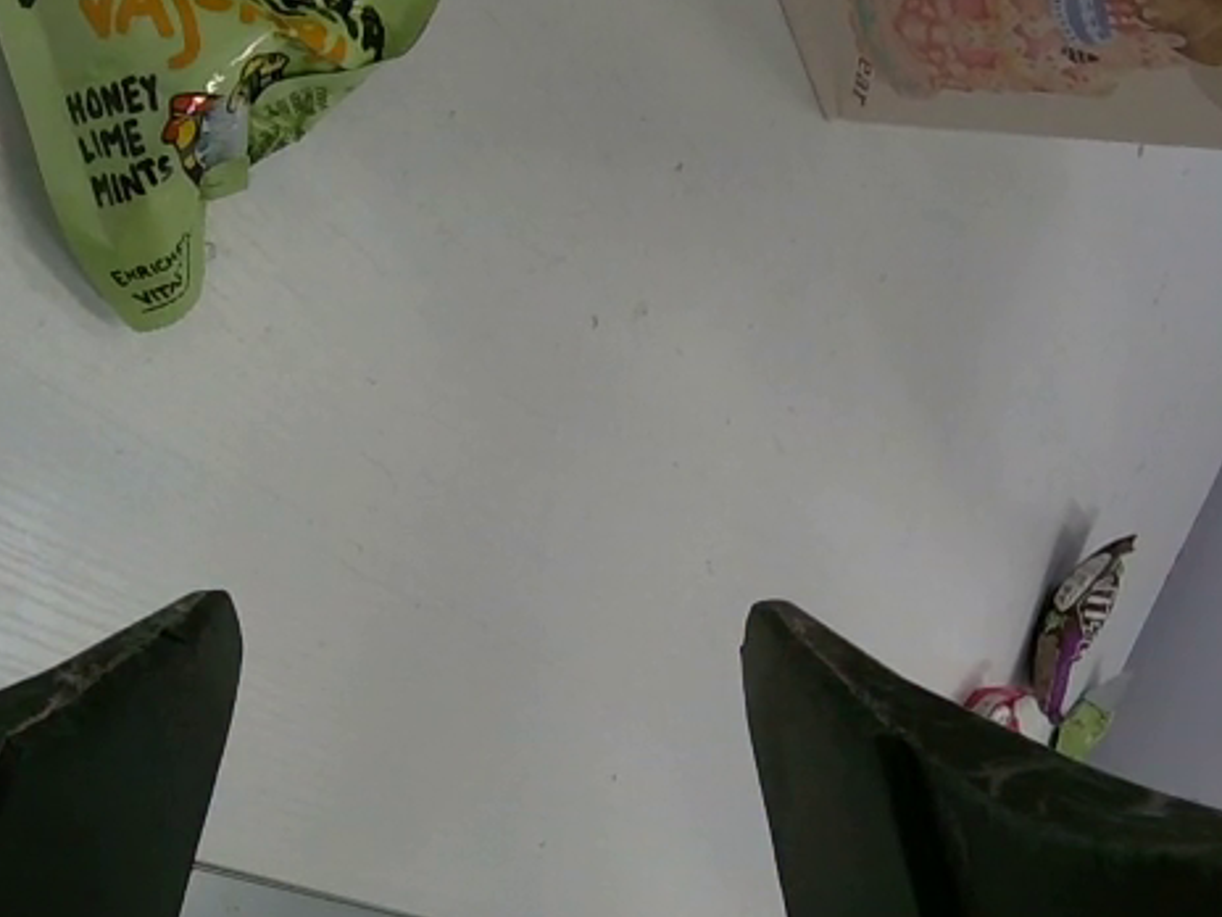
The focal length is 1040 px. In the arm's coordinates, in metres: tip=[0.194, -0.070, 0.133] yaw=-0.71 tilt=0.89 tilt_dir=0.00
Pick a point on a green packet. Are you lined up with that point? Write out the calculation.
Green packet: at (188, 3)
Going straight down, the gripper lands at: (141, 438)
Error right in the image ≈ 0.007 m
Error up in the image ≈ 0.087 m
Image right, in the arm's axes = (cos(yaw), sin(yaw)) = (cos(-0.71), sin(-0.71)) = (0.758, -0.652)
Image up, in the arm's axes = (-sin(yaw), cos(yaw)) = (0.652, 0.758)
Move = error right * image right + error up * image up = 0.007 * (0.758, -0.652) + 0.087 * (0.652, 0.758) = (0.062, 0.061) m
New position = tip + move = (0.194, -0.070) + (0.062, 0.061) = (0.256, -0.009) m
Length of the move = sqrt(0.062^2 + 0.061^2) = 0.087 m
Lined up (within 0.02 m)? 0.087 >= 0.02, so no
